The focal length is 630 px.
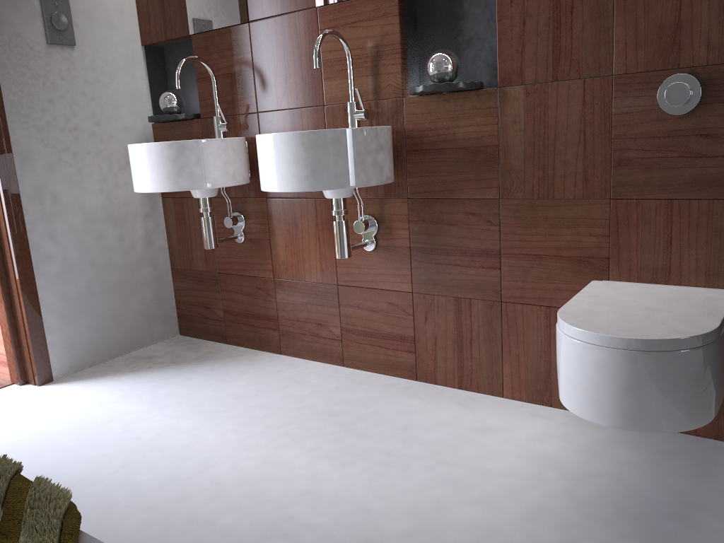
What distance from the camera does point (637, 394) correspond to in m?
1.21

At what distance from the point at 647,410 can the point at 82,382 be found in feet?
6.53

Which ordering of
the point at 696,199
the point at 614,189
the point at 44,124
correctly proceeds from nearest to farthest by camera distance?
the point at 696,199 < the point at 614,189 < the point at 44,124

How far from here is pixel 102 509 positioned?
152 centimetres

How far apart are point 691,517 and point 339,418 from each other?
0.97m

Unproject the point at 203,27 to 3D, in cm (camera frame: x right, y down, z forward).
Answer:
(-60, -93, 239)

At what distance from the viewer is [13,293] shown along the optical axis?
2.32 m

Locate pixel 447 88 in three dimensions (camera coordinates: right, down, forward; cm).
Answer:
(24, -52, 178)

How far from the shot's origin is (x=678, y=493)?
1.43 metres

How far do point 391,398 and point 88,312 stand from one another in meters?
1.30

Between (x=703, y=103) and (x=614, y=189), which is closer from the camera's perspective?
(x=703, y=103)

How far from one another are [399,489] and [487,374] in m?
0.61

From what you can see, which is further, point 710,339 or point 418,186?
point 418,186

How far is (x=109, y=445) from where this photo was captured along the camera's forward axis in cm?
185

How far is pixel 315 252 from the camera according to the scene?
2.32 metres

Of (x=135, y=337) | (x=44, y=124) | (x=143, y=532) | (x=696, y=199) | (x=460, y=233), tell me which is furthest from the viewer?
(x=135, y=337)

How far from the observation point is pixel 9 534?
644 mm

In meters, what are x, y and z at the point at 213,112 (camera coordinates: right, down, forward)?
(-0.59, -0.63, 2.47)

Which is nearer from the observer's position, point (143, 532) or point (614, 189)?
point (143, 532)

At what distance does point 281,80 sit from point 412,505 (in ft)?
4.95

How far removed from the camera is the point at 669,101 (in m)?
1.52

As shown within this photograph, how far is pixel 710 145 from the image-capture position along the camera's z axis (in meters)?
1.52

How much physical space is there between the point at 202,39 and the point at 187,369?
128 cm
